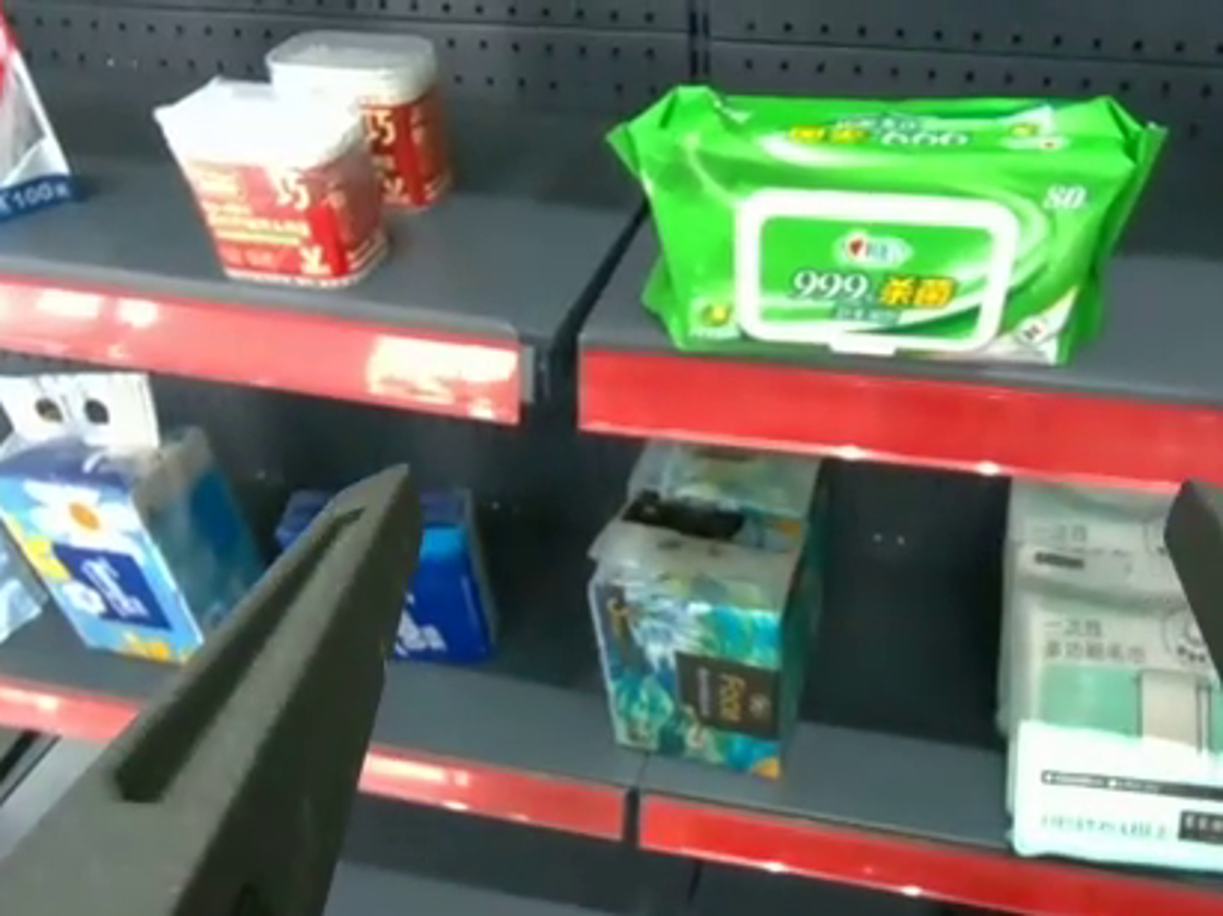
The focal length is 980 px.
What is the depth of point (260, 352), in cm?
49.1
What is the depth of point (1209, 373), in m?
0.449
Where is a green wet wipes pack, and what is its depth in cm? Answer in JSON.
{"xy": [885, 221], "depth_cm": 40.1}
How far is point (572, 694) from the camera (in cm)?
79.2
